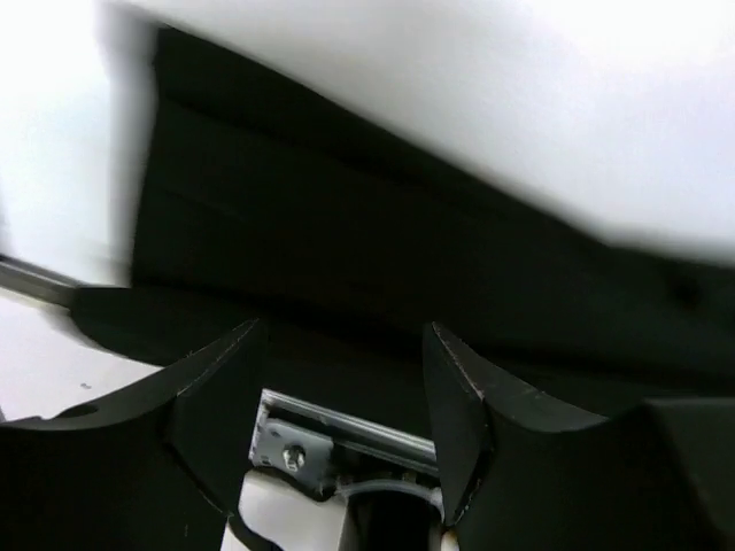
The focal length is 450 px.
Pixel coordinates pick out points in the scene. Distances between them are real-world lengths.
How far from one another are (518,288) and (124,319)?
19.4 cm

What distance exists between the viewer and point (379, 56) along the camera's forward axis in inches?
5.42

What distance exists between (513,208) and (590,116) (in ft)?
0.12

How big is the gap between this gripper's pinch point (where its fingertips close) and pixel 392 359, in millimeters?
77

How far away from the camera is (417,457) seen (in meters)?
0.28

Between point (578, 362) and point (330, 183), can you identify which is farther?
point (578, 362)

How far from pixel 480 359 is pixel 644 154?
3.65 inches

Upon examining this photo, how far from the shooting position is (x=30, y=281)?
0.25 metres

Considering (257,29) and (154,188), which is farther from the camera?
(154,188)

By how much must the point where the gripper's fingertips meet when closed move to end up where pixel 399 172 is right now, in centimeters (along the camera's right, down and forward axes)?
(2.0, -5.5, 1.2)

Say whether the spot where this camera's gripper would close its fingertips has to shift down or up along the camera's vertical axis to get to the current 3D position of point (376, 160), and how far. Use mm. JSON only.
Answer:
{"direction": "up", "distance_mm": 59}

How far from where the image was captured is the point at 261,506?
1.234ft

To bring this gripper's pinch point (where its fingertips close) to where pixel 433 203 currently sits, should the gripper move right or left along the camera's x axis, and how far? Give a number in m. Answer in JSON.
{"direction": "right", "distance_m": 0.033}

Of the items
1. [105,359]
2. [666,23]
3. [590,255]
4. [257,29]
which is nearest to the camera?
[666,23]

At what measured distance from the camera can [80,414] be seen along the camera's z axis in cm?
7.0

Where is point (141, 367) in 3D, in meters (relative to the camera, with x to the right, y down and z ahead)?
(-0.131, 0.053, 0.270)

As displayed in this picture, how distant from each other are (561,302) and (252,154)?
0.14 m

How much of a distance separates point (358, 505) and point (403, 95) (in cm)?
23.2

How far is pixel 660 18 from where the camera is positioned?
0.12m

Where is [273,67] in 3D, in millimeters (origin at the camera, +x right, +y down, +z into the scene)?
(-28, -69, 146)

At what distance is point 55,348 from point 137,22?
0.701ft

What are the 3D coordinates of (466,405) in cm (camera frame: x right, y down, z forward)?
(2.0, 2.4, 8.5)

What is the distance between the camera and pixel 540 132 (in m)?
0.14

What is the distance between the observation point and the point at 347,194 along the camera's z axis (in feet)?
0.56

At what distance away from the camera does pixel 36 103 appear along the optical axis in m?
0.17

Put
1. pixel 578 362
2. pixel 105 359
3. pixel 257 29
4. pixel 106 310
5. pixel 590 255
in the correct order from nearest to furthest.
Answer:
pixel 257 29, pixel 590 255, pixel 578 362, pixel 106 310, pixel 105 359

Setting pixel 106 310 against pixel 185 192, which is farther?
pixel 106 310
